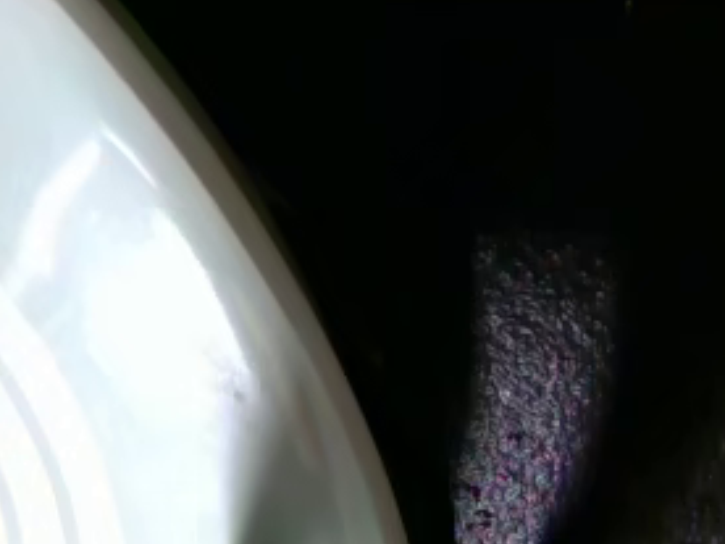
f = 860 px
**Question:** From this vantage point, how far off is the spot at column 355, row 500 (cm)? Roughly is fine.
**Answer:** Close to 9 centimeters.

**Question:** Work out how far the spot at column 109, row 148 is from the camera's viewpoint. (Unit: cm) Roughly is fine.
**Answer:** Depth: 8 centimeters.

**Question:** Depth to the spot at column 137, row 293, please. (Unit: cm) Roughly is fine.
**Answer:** Depth: 9 centimeters.

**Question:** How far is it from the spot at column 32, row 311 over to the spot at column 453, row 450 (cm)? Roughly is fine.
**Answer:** I get 5 centimeters.

